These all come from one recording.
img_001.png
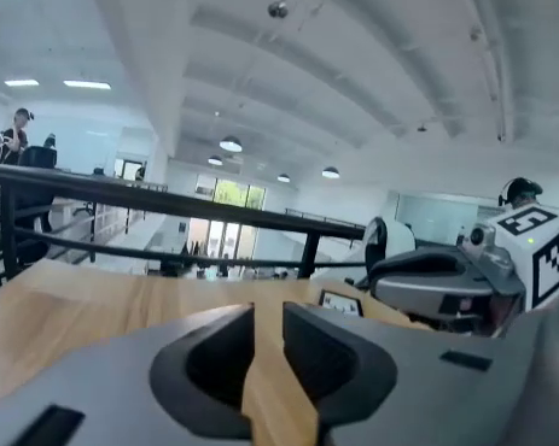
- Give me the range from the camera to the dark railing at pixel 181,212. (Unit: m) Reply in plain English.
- Measured from the camera, the dark railing at pixel 181,212 is 0.60 metres away.
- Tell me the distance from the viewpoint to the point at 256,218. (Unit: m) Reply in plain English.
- Looking through the camera, the point at 256,218 is about 0.75 metres away.
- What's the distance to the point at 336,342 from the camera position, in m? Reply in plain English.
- The point at 336,342 appears at a camera distance of 0.07 metres.
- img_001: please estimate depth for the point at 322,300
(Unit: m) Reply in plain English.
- The distance from the camera to the point at 322,300 comes out to 0.62 metres.
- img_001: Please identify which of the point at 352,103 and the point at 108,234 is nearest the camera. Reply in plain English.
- When the point at 352,103 and the point at 108,234 are compared by distance to the camera, the closer is the point at 108,234.
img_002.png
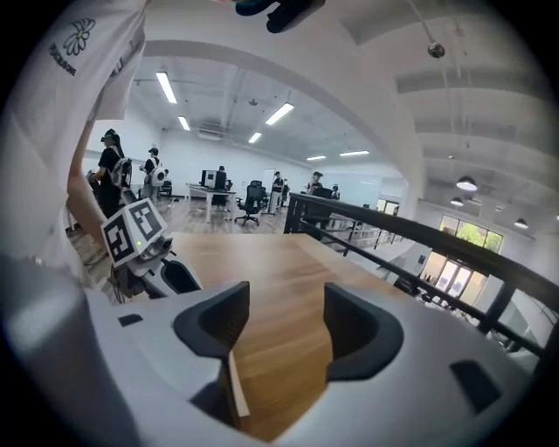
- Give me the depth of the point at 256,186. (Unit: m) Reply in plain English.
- In camera coordinates, the point at 256,186 has a depth of 3.01 metres.
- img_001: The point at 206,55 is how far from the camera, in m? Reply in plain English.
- The point at 206,55 is at a depth of 2.58 metres.
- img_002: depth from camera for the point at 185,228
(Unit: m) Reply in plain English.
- The depth at the point at 185,228 is 2.27 metres.
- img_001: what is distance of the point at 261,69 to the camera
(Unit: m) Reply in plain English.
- The estimated depth of the point at 261,69 from the camera is 2.95 metres.
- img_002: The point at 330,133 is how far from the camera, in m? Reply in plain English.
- The point at 330,133 has a depth from the camera of 4.21 metres.
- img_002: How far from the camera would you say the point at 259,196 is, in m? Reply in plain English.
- Relative to the camera, the point at 259,196 sits at a depth of 3.16 metres.
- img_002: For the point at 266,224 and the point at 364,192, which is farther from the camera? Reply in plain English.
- In terms of distance to the camera, between the point at 266,224 and the point at 364,192 the larger belongs to the point at 364,192.
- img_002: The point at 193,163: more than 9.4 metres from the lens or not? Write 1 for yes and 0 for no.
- 0
